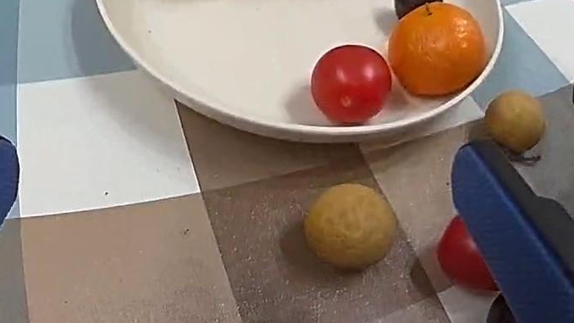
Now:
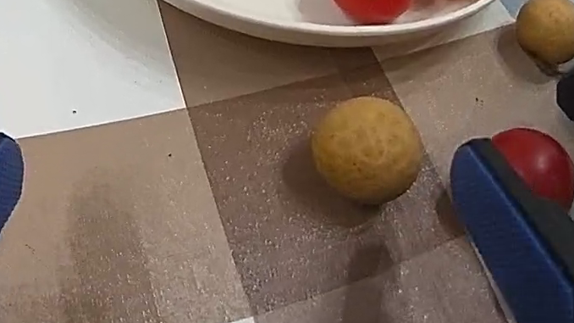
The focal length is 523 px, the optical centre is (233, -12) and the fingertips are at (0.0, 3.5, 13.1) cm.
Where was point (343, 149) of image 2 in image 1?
[329, 225]
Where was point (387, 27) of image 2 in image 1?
[365, 127]
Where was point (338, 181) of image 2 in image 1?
[324, 251]
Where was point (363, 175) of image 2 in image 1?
[345, 245]
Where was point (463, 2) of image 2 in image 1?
[435, 103]
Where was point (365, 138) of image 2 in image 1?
[346, 216]
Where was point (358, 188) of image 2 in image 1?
[341, 256]
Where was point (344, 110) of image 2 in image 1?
[331, 194]
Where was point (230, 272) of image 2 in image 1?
out of view
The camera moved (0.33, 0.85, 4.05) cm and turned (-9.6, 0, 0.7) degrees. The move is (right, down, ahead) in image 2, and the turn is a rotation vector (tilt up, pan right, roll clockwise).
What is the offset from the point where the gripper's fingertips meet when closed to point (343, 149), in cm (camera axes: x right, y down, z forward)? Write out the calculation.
Same point in image 1: (329, 225)
Lens distortion: too large to triangulate
Depth by eye ~ 14.9 cm
Right of the camera ~ 3.3 cm
Down from the camera ~ 4.8 cm
Offset = (right, down, depth) - fingertips = (3.3, 4.8, 14.9) - (0.0, 3.5, 13.1) = (3.3, 1.3, 1.8) cm
Between the fingers? maybe
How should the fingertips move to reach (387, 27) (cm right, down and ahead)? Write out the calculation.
Same point in image 1: (365, 127)
Lens distortion: too large to triangulate
Depth by eye ~ 17.3 cm
Right of the camera ~ 5.3 cm
Down from the camera ~ 1.3 cm
Offset = (right, down, depth) - fingertips = (5.3, 1.3, 17.3) - (0.0, 3.5, 13.1) = (5.3, -2.2, 4.2) cm
Between the fingers? no
